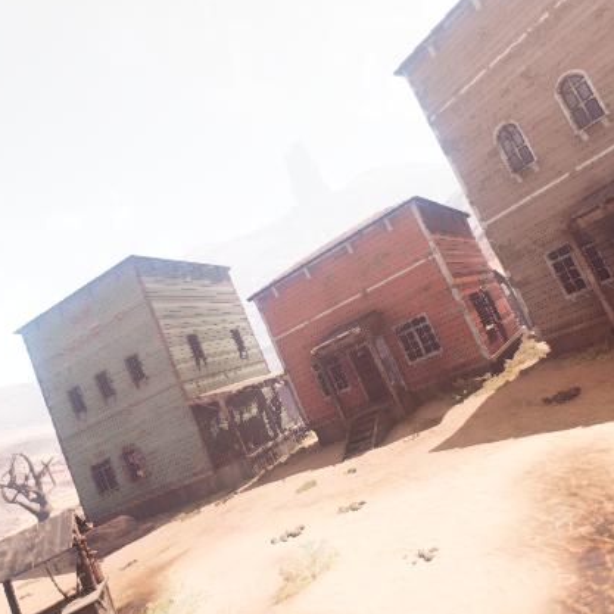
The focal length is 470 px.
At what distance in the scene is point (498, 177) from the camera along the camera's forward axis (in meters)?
14.6

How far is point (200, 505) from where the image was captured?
18.9 m

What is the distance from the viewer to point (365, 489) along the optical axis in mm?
10459

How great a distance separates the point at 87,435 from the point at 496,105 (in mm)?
22105

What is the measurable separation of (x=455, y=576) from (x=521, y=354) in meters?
15.0

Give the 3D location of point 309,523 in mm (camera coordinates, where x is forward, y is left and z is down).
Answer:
(9666, -55, 4473)

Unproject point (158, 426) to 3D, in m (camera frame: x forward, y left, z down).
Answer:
(21.13, 6.68, 5.37)

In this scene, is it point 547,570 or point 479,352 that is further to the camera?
point 479,352

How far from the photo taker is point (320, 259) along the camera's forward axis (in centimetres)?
1886

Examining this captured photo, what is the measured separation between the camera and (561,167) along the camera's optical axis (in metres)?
13.2

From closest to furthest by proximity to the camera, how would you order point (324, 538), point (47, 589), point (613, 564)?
point (613, 564) → point (324, 538) → point (47, 589)

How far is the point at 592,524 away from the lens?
5148mm

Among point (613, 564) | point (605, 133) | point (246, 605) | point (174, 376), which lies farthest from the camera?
point (174, 376)

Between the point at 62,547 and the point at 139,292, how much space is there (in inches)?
572

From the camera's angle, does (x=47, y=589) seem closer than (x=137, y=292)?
Yes

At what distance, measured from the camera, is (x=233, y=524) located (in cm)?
1260

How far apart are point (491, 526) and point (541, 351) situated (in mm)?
12212

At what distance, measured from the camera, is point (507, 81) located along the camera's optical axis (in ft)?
45.3

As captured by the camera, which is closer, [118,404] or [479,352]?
[479,352]

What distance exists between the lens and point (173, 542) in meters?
14.1

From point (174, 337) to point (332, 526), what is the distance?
1465 centimetres

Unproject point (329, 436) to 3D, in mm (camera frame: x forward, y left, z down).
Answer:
(19556, -909, 5414)

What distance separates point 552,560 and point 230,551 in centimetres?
727
